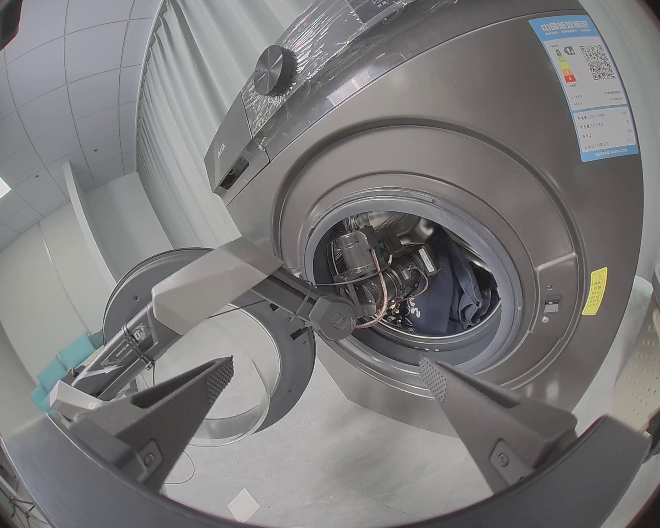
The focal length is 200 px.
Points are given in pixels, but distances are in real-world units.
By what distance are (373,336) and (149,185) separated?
390.7 centimetres

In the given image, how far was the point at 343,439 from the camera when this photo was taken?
510 millimetres

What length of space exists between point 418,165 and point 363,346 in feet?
1.087

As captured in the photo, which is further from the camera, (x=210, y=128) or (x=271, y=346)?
(x=210, y=128)

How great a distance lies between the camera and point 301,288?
0.242 m

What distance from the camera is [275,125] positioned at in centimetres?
20.9

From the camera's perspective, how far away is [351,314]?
259mm

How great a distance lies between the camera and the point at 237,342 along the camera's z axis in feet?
1.143

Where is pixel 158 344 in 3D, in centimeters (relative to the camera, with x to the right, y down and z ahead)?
(-20.1, 9.7, 18.2)

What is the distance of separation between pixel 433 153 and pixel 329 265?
26.7cm

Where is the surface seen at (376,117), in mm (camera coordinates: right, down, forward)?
(43, -130, 154)

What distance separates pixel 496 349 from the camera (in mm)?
207

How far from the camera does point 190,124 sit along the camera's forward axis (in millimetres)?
1095

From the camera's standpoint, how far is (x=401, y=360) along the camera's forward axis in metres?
0.349

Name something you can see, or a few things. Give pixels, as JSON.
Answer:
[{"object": "panelled ceiling", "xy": [65, 76]}]

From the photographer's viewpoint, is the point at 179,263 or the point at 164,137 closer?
the point at 179,263

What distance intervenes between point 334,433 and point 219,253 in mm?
668

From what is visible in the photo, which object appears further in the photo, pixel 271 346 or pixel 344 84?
pixel 271 346
